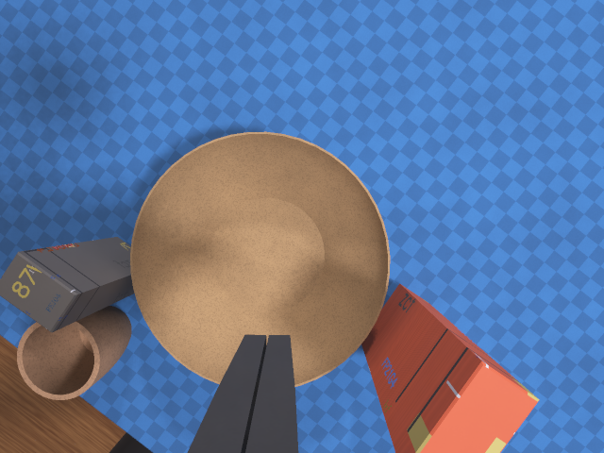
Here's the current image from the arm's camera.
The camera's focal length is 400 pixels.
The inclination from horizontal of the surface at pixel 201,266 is 39°.
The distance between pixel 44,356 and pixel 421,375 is 8.8 inches.
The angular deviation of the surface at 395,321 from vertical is 0°.
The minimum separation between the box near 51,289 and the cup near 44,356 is 0.5 inches.
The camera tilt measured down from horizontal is 86°.
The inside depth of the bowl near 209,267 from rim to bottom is 1.6 inches.
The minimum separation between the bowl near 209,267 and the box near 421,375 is 0.4 inches.
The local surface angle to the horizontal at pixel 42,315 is 0°.
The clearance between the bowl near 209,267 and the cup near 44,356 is 1.0 inches.
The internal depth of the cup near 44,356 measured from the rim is 1.9 inches.
